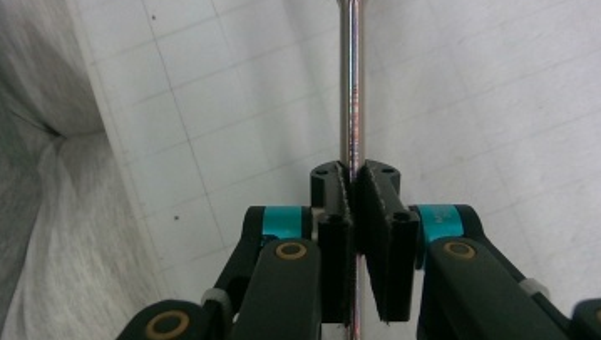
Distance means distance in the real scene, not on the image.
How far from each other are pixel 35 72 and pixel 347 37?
0.232m

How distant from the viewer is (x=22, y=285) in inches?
7.26

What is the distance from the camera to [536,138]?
119mm

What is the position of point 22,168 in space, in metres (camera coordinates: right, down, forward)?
(-0.146, -0.001, 0.195)

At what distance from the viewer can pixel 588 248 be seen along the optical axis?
11.5 cm

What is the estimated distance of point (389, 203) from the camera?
8.0 centimetres

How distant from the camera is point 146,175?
0.427 feet

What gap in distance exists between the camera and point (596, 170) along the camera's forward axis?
11.7 centimetres

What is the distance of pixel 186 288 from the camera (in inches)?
4.92

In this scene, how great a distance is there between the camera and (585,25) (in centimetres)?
12.1

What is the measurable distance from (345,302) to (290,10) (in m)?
0.101

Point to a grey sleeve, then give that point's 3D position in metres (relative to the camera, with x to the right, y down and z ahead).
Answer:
[10, 186], at (-0.146, 0.009, 0.187)

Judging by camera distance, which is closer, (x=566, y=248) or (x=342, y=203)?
(x=342, y=203)

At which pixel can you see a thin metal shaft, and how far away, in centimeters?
(350, 86), 10.0 centimeters

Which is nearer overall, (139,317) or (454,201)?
(139,317)

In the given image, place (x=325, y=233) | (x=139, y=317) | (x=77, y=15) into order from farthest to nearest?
(x=77, y=15) > (x=325, y=233) > (x=139, y=317)

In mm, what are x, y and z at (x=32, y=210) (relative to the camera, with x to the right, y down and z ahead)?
(-143, 22, 197)

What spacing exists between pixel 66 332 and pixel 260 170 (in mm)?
139

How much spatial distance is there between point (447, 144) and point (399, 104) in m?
0.021
